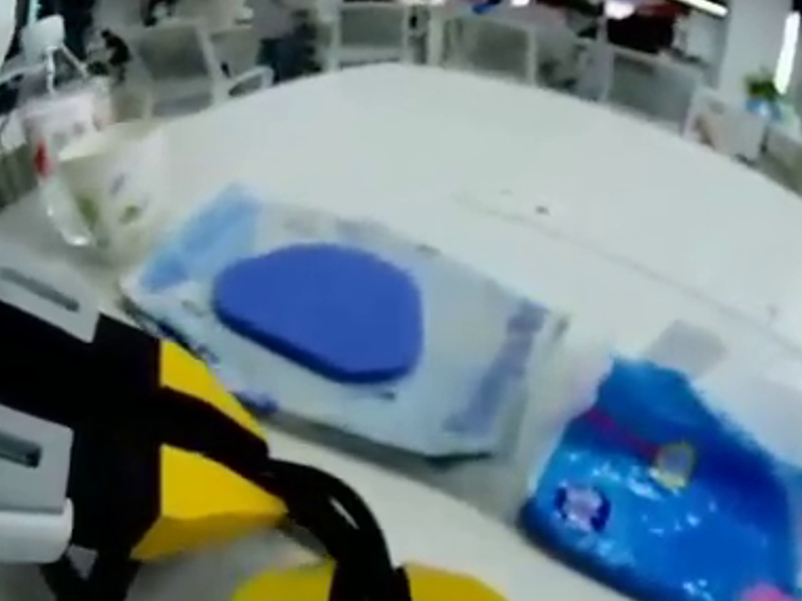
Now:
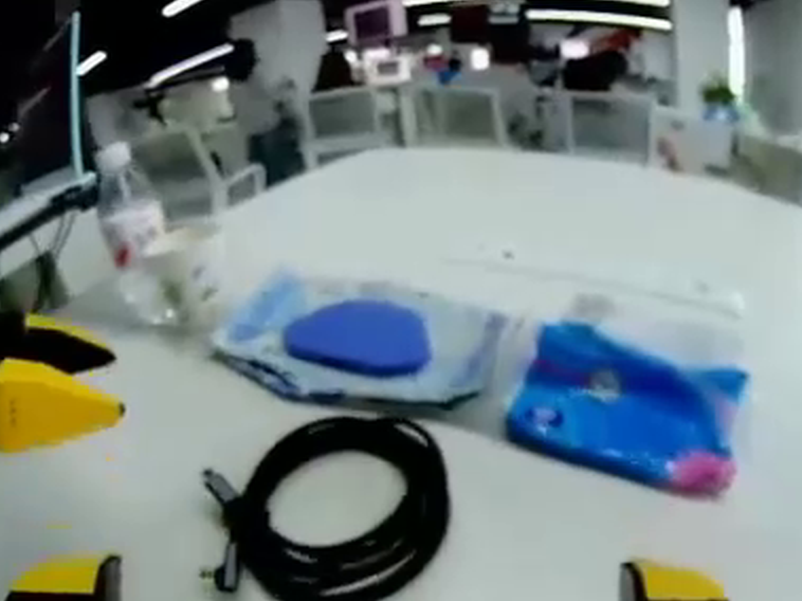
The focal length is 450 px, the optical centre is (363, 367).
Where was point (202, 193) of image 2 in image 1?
[201, 91]
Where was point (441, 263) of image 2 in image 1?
[453, 206]
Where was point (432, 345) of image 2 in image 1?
[426, 339]
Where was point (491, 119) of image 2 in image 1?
[524, 56]
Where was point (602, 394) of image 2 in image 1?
[665, 478]
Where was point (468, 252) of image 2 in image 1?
[491, 198]
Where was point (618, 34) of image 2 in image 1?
[666, 6]
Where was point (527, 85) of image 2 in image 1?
[567, 32]
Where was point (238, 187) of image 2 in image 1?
[240, 87]
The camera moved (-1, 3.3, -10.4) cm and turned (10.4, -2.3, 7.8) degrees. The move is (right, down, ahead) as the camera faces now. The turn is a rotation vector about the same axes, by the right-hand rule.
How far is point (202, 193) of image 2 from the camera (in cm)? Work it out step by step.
Match in image 1: (201, 91)
Lens distortion: too large to triangulate
Depth by eye ≈ 188.4 cm
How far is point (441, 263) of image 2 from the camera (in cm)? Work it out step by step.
Match in image 1: (453, 206)
Lens distortion: too large to triangulate
Depth by eye ≈ 42.1 cm
